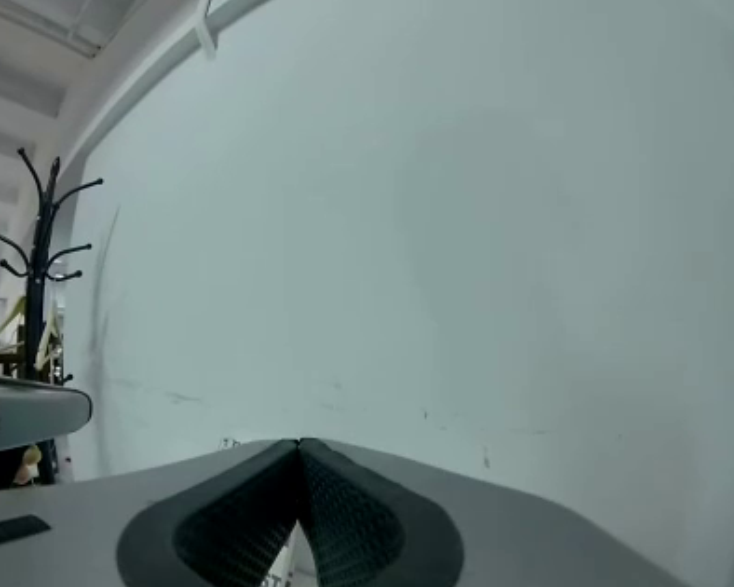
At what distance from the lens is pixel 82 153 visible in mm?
920

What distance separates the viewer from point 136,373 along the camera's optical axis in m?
0.555

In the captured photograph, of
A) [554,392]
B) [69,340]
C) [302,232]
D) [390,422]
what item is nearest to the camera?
[554,392]

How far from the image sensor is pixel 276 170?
474 millimetres

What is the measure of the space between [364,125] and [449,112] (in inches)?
5.26

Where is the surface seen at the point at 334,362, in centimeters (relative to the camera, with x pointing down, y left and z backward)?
(9.9, 4.5, -39.8)

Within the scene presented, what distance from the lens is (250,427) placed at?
42.6 cm

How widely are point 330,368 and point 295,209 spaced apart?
263mm

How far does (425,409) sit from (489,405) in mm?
78

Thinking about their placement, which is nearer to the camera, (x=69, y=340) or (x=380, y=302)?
(x=380, y=302)

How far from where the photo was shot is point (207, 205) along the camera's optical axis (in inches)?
20.72

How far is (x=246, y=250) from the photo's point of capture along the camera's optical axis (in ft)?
1.556

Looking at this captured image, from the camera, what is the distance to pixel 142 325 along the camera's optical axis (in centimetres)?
56.4

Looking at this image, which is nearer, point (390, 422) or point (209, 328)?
point (390, 422)

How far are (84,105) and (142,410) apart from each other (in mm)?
2112

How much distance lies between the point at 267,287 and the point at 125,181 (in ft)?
2.528

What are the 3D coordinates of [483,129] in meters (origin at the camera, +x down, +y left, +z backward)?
(-0.226, -0.171, -0.370)

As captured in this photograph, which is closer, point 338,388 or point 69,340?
point 338,388

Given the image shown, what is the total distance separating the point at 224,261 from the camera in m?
0.489

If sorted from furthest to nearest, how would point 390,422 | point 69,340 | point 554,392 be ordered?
point 69,340 → point 390,422 → point 554,392

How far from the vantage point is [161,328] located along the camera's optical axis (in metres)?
0.535

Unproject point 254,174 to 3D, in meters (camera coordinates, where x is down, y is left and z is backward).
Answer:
(-0.233, 0.208, -0.491)

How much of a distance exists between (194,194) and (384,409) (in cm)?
58.9
